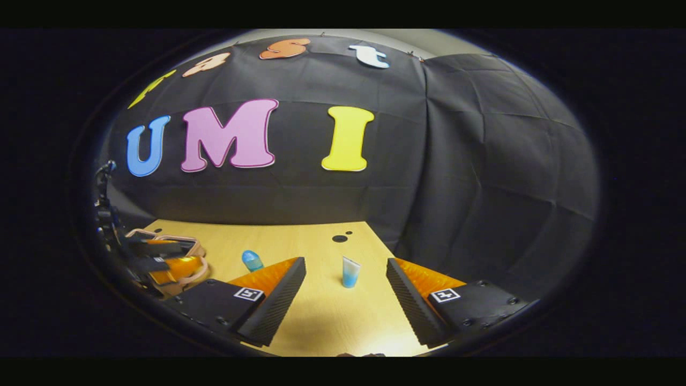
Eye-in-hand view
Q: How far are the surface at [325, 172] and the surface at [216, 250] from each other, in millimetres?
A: 504 millimetres.
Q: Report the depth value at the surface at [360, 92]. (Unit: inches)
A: 16.4 inches.
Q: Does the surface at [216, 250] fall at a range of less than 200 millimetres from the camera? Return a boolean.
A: False
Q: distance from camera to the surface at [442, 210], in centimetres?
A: 61.8 centimetres.
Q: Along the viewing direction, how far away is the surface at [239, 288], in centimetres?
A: 6.7 centimetres.
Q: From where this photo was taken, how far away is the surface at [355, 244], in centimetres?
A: 52.2 centimetres.
